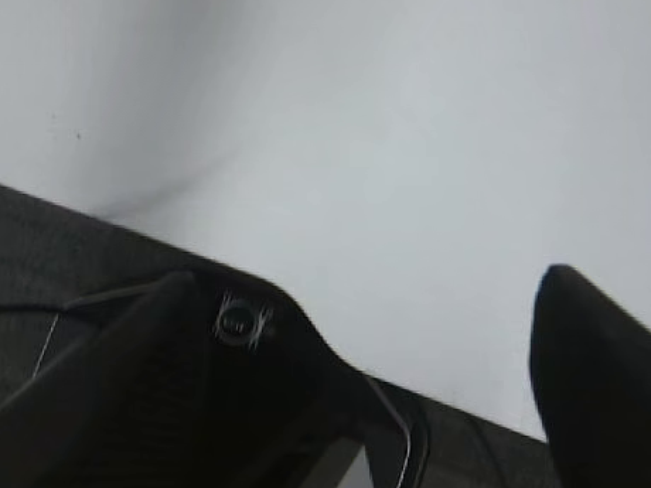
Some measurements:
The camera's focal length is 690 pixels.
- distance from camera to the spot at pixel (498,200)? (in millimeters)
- 328 millimeters.
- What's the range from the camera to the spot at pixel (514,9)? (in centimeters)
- 32.5 centimeters.
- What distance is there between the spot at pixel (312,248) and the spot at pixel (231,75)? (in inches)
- 3.9 inches.
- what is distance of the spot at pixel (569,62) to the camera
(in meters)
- 0.319 meters.
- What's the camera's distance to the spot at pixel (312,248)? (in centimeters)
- 34.9 centimeters.
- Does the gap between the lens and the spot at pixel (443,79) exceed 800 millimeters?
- No.
